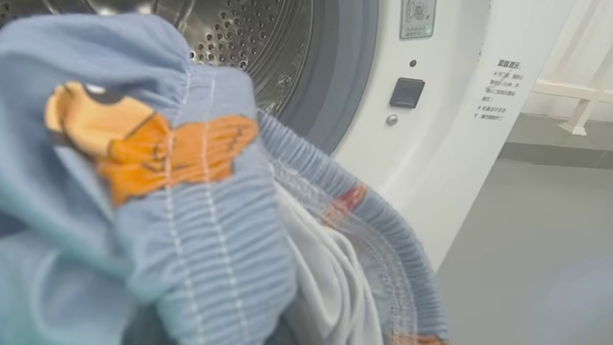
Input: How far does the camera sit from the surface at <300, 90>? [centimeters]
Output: 33.5 centimeters.
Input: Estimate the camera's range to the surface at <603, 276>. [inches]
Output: 40.8 inches.
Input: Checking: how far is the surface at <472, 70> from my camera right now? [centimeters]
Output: 32.3 centimeters.
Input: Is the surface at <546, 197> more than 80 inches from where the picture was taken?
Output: Nope.
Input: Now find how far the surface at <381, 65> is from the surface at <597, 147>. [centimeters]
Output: 139.9 centimeters.
